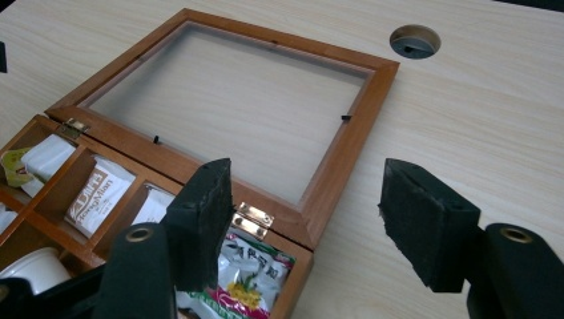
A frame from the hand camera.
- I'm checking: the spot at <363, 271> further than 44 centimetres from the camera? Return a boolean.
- False
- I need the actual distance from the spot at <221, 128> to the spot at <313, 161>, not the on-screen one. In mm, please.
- Roughly 94 millimetres.
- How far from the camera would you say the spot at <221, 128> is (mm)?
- Roughly 277 millimetres.
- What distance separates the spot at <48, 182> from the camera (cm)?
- Roughly 21.2 centimetres.
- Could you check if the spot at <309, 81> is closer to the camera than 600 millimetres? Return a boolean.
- True
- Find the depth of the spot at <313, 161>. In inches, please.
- Roughly 9.8 inches.
